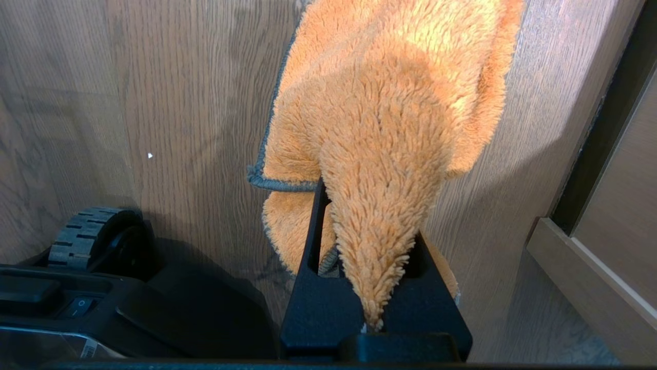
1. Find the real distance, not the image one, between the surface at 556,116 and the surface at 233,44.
41.9 centimetres
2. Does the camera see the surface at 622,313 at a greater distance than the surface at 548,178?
no
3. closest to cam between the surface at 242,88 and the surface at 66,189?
the surface at 242,88
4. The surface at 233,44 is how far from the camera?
39.7 centimetres
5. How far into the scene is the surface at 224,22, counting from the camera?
38.8 centimetres
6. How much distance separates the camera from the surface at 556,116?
41.4 centimetres
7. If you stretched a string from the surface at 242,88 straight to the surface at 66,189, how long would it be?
34.2 centimetres
